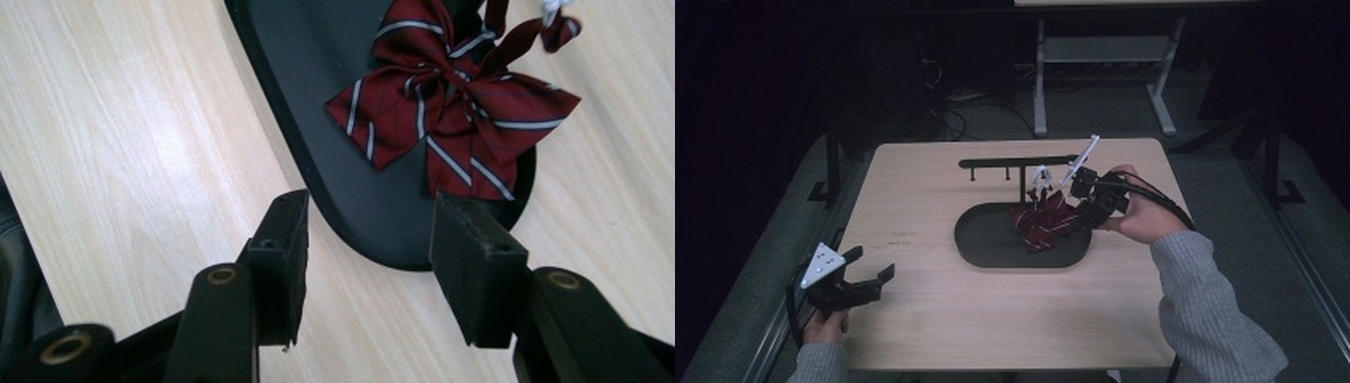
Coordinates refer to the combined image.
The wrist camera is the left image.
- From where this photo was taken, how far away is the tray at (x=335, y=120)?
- 253 mm.
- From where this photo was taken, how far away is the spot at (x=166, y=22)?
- 260 mm.
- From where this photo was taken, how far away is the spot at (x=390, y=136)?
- 250 mm.
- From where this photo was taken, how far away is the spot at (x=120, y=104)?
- 253 mm.
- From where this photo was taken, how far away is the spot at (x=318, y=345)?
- 245 mm.
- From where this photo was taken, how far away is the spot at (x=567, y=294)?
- 63 mm.
